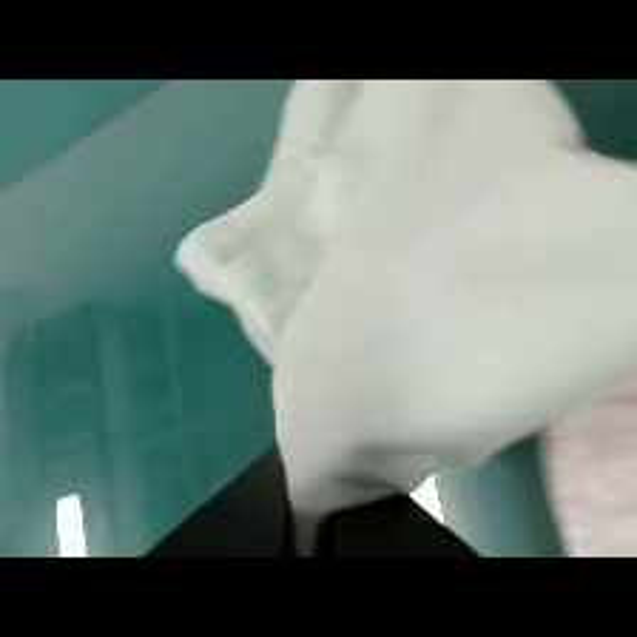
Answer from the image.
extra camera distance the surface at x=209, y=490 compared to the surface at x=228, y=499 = 29.5 cm
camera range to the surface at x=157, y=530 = 44.0 cm
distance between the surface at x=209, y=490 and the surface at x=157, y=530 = 5.2 cm
